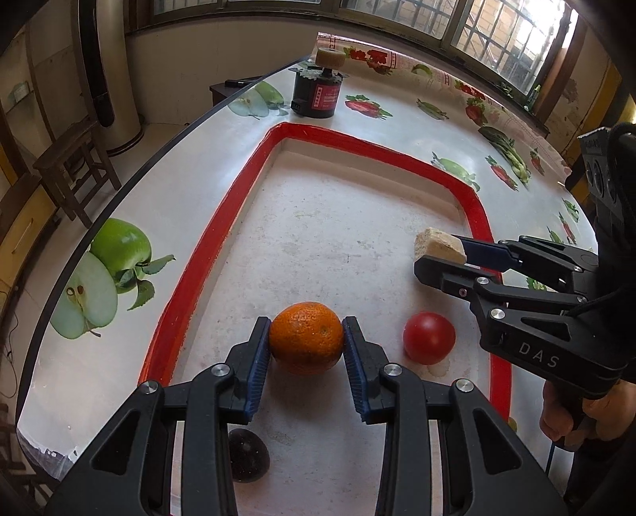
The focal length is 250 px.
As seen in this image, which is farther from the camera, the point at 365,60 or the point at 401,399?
the point at 365,60

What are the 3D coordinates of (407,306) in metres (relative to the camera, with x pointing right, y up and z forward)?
(0.068, -0.030, 0.151)

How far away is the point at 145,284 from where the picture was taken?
13.0cm

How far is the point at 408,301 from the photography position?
0.154m

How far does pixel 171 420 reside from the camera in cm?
6.2

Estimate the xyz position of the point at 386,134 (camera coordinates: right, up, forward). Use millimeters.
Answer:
(104, 162, 273)

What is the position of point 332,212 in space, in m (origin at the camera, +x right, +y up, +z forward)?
(0.020, 0.036, 0.182)

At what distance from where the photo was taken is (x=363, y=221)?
0.182 m

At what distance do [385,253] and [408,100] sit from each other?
1.344 feet

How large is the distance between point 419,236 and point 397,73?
46.3cm

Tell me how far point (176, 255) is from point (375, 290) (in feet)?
0.431

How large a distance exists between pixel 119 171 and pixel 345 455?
176.8 cm

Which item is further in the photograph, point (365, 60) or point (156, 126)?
point (156, 126)

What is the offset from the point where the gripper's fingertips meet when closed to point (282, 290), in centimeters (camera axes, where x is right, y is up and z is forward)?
(-1.4, 1.7, 1.4)

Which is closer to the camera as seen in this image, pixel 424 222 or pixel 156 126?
pixel 424 222

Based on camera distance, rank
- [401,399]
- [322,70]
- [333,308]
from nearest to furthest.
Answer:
1. [401,399]
2. [333,308]
3. [322,70]

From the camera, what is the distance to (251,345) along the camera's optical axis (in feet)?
0.312

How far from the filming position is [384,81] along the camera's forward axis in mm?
399

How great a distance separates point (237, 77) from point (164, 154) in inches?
55.51

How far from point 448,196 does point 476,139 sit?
0.312 metres

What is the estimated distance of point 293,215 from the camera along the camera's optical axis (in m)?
0.175

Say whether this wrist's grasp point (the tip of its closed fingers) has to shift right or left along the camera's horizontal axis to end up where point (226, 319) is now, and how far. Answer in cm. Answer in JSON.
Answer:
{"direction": "left", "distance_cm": 4.4}

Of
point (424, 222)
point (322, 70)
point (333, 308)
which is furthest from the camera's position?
point (322, 70)

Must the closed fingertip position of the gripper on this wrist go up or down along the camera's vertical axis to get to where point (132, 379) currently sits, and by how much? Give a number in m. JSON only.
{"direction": "down", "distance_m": 0.032}

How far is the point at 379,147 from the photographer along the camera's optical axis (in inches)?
7.69

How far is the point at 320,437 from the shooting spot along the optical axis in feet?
0.342

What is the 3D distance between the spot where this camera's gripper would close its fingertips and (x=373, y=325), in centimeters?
4.3
